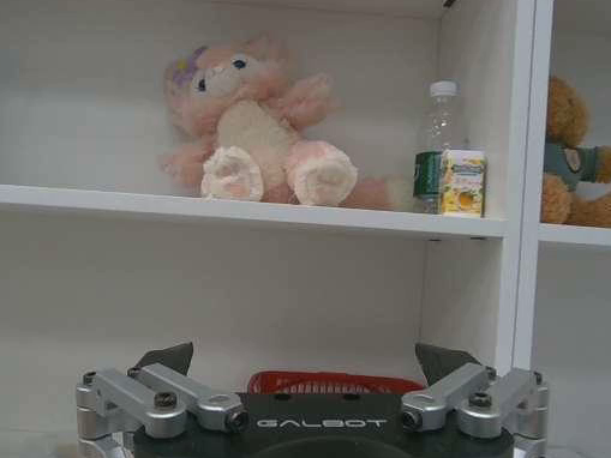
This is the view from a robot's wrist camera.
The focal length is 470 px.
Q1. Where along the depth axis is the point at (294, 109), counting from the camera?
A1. ~61.5 centimeters

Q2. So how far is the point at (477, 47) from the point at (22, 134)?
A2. ~65.2 centimeters

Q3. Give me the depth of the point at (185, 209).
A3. ~46.8 centimeters

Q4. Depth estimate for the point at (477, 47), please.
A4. ~60.1 centimeters

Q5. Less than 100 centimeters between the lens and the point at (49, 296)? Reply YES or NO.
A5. YES

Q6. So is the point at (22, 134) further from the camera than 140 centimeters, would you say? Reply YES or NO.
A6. NO

